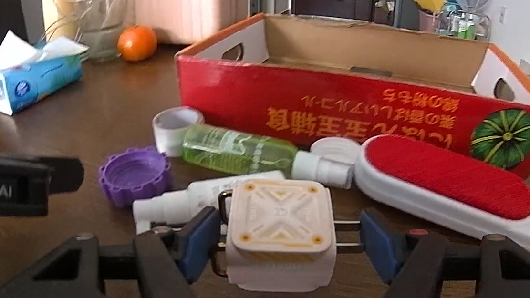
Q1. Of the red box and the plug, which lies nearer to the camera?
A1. plug

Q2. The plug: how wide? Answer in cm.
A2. 3.8

